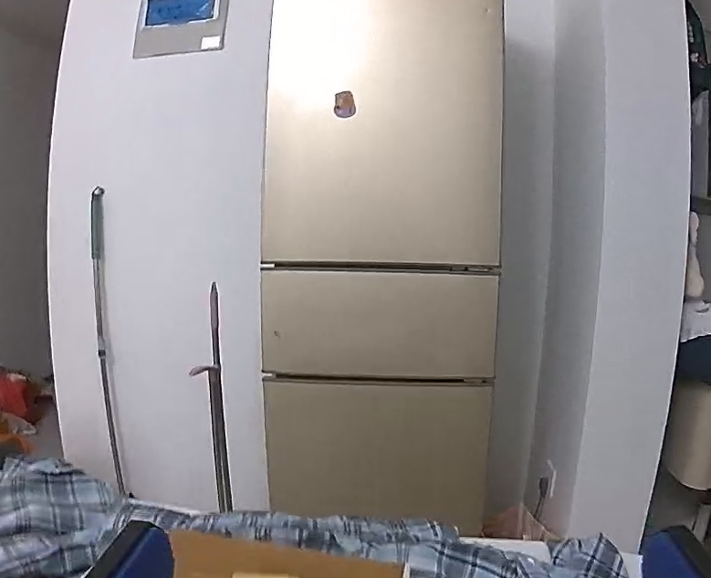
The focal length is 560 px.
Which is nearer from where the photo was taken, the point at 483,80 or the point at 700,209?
the point at 483,80

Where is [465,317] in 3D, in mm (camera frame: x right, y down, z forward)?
(239, 60, 1203)

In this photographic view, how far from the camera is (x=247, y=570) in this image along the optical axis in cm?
43.4

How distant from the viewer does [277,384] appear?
1.250 metres

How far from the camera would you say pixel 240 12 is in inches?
65.91

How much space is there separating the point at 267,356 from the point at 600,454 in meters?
0.864

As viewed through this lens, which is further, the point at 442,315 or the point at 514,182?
the point at 514,182

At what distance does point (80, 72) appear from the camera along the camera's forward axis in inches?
68.03

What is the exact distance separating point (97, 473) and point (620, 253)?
6.110ft

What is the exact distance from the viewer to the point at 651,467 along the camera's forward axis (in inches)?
50.41

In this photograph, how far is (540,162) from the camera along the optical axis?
1.672 metres

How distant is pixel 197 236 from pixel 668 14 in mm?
1519

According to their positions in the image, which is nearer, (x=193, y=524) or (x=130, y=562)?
(x=130, y=562)

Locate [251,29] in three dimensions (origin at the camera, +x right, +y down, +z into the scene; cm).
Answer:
(-34.8, -85.2, 167.8)

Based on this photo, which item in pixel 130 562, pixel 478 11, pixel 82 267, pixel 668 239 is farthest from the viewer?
pixel 82 267

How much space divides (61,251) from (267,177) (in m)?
1.022

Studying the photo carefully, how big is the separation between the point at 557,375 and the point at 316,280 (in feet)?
2.558

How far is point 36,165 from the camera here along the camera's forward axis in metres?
3.239

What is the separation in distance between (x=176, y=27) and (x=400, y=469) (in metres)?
1.556

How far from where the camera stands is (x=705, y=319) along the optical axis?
124.1 centimetres

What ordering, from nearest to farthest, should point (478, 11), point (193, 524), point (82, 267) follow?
point (193, 524)
point (478, 11)
point (82, 267)

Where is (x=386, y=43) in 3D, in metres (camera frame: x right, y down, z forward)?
(0.059, -0.548, 1.163)

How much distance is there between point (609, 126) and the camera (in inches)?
47.98
